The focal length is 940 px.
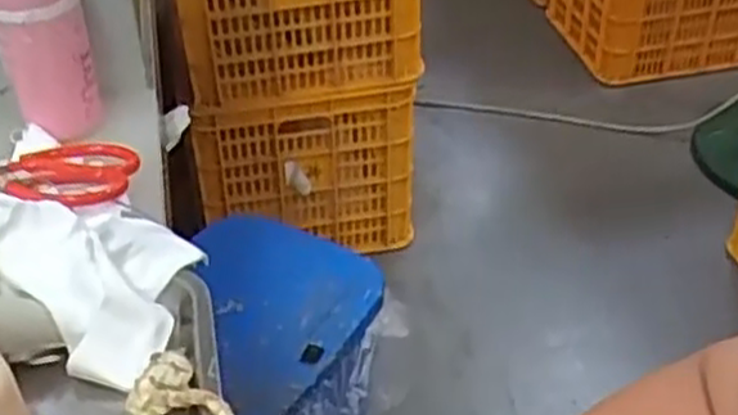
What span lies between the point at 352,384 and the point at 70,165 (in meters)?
0.473

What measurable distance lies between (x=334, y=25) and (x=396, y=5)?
11.2cm

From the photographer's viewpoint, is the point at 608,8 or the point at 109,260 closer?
the point at 109,260

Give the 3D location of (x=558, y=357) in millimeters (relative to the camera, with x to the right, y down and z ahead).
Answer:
(353, 280, 1762)

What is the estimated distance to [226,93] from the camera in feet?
5.478

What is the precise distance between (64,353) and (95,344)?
0.027 meters

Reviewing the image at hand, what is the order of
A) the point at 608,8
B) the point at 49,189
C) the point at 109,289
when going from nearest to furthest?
the point at 109,289
the point at 49,189
the point at 608,8

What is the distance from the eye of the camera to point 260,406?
99.2cm

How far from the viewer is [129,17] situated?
0.855m

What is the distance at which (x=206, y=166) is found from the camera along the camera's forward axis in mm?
1746

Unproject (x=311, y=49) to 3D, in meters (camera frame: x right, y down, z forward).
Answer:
(-0.101, -0.278, 1.647)

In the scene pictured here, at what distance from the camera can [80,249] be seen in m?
0.628

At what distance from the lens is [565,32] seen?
2.558m

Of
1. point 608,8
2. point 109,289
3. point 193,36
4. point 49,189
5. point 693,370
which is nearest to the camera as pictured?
point 693,370

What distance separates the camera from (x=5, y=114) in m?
0.847

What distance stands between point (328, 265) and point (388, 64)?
602mm

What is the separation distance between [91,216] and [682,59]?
1.914 m

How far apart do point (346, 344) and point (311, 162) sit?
76.0cm

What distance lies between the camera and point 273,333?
1.091m

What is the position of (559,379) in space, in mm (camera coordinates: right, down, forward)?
(350, 317, 1738)

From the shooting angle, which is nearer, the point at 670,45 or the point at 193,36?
the point at 193,36

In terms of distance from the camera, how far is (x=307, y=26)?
161.2cm

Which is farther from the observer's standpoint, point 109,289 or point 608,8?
point 608,8
